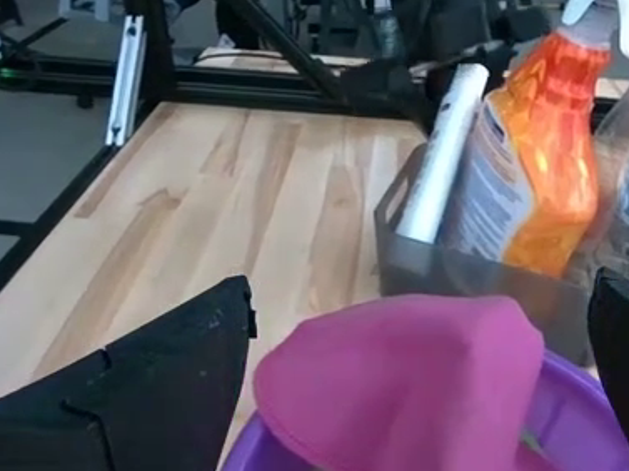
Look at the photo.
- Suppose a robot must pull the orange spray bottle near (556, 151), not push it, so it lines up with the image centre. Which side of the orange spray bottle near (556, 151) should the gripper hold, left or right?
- Left
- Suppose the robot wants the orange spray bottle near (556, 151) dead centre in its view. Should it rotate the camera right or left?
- Right
